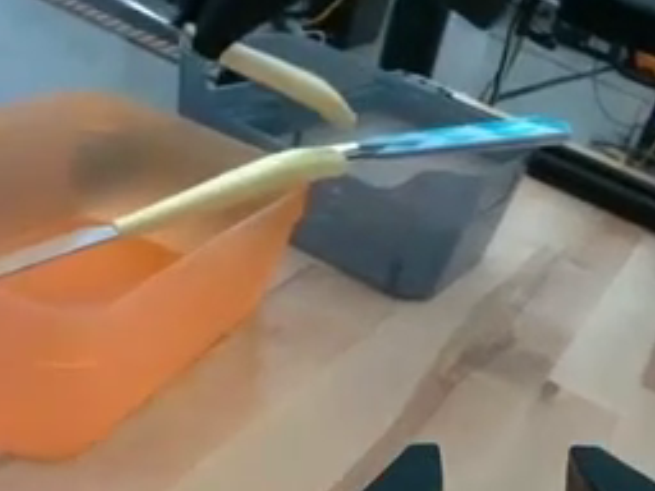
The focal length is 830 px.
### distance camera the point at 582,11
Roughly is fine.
1.14 m

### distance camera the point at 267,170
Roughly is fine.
0.38 m

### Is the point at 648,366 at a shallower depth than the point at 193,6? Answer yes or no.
no

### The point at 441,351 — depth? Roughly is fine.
0.43 m

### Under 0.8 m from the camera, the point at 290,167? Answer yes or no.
yes

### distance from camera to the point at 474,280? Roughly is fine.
0.51 m

